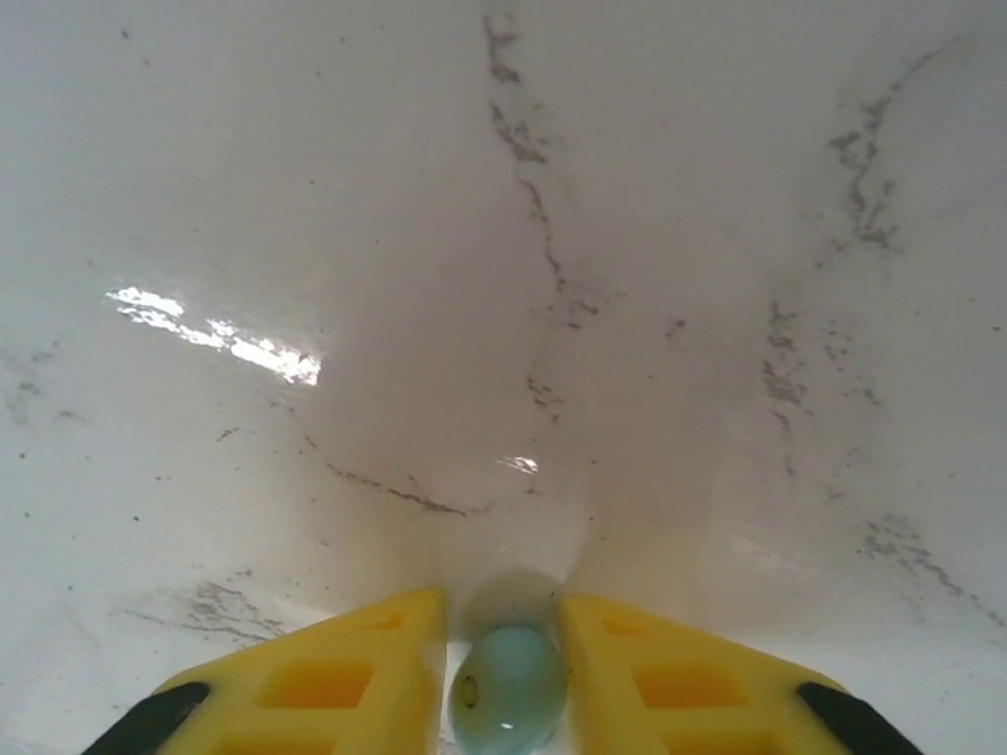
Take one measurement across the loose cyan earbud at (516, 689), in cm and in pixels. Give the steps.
Actual span: about 1.6 cm
Endpoints: (450, 689), (565, 689)
Apparent span = 565 - 450 = 115 px
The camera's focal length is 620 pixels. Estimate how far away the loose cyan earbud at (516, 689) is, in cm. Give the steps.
Depth = focal length * actual span / apparent span = 620 * 1.6 / 115 = 8.6 cm
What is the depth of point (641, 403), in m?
0.07
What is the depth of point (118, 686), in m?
0.10
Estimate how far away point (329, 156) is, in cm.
6.0
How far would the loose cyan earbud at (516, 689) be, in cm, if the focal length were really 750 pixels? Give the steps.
Depth = focal length * actual span / apparent span = 750 * 1.6 / 115 = 10.4 cm
